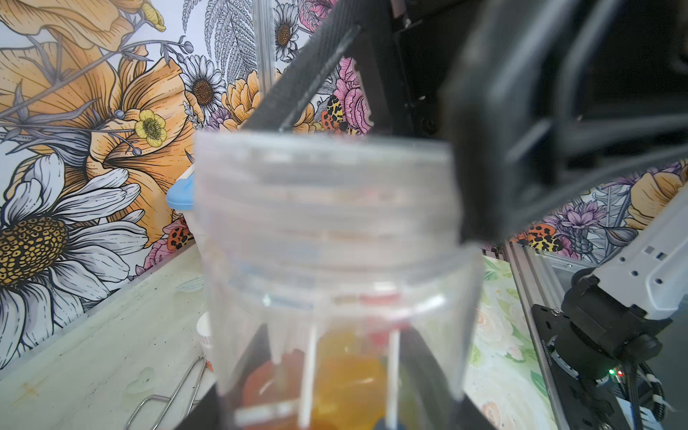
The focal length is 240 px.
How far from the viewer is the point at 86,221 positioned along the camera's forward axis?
421mm

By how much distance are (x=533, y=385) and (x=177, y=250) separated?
29.34 inches

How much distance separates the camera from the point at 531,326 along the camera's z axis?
0.44 m

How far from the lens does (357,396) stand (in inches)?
2.53

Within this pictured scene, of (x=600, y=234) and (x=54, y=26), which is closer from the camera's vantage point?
(x=54, y=26)

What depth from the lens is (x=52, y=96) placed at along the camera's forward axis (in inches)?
13.90

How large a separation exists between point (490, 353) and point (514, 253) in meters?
0.32

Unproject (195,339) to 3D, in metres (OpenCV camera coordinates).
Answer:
(-0.233, 0.203, 0.398)

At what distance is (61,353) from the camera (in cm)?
37.0

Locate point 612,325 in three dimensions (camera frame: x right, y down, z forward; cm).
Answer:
(35.6, 14.2, 31.1)

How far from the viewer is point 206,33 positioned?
0.54 metres

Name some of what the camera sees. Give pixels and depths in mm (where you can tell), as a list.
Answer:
- candies (346, 369): 60 mm
- clear plastic jar (334, 282)

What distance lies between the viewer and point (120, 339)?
392 millimetres

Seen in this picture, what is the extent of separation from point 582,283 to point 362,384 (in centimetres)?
43.4

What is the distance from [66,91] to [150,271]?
34.3cm

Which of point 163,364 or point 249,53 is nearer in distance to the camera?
point 163,364

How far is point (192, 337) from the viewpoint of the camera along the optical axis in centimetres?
40.0

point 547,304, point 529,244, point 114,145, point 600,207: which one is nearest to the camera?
point 114,145
